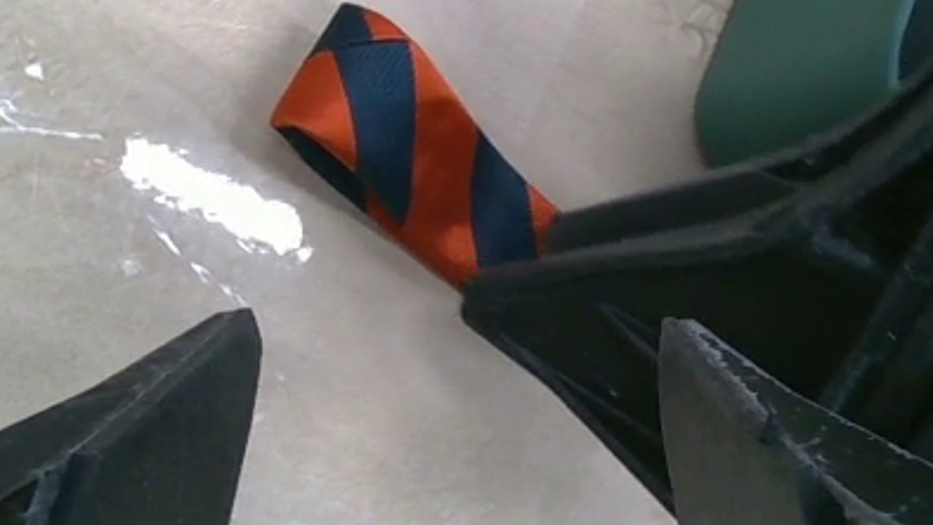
- For alignment with the orange-red navy-striped fabric necktie located at column 367, row 112, is a rightward move of the end effector required?
A: No
B: Yes
- A: No
- Would moving the gripper 4.3 cm in its pointing direction leave it still before the orange-red navy-striped fabric necktie located at column 367, row 112?
A: No
B: Yes
- B: Yes
